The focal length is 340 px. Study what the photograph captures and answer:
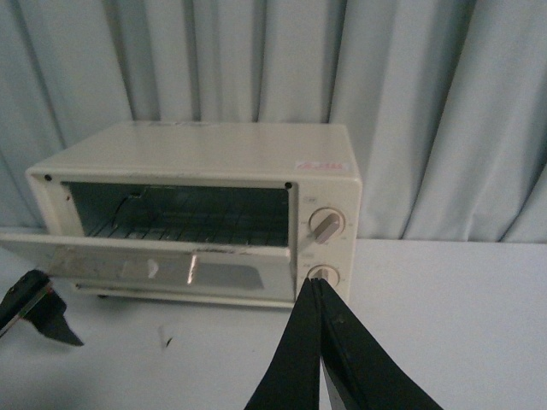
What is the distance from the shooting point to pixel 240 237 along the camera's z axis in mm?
532

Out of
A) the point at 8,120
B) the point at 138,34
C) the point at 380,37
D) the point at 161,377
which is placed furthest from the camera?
the point at 8,120

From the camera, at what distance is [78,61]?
47.7 centimetres

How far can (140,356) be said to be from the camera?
0.398 metres

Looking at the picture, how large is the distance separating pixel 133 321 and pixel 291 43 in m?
0.423

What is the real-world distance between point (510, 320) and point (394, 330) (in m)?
0.159

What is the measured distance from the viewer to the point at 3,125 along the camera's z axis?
53.7 cm

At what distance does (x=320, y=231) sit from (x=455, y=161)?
11.27 inches

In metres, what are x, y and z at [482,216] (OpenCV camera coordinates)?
(0.352, 0.013, 0.570)

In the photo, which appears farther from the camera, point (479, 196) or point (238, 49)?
point (479, 196)

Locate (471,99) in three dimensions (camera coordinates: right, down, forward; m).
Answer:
(0.265, -0.147, 0.453)

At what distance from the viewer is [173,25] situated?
0.451 meters

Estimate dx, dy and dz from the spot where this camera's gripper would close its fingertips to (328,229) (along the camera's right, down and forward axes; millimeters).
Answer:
(48, -2, 246)

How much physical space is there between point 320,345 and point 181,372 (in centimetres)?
35.8

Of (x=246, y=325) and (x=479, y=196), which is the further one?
(x=479, y=196)

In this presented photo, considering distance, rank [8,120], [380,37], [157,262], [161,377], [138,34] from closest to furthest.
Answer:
[157,262] < [161,377] < [380,37] < [138,34] < [8,120]

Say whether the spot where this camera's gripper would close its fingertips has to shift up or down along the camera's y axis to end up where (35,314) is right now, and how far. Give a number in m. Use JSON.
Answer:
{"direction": "down", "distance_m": 0.072}

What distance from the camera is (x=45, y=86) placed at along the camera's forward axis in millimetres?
509

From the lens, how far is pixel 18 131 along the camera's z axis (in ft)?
1.775

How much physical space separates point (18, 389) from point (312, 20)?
0.549 m

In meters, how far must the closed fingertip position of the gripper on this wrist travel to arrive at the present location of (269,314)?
0.372

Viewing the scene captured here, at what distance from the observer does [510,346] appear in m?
0.408

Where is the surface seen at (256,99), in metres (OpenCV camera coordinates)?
(-0.025, -0.162, 0.502)

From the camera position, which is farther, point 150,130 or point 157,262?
point 150,130

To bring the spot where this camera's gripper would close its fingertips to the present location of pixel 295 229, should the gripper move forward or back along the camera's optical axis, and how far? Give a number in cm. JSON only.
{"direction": "forward", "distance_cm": 27.5}

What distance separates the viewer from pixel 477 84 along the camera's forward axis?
442 millimetres

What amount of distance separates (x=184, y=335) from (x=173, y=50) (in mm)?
382
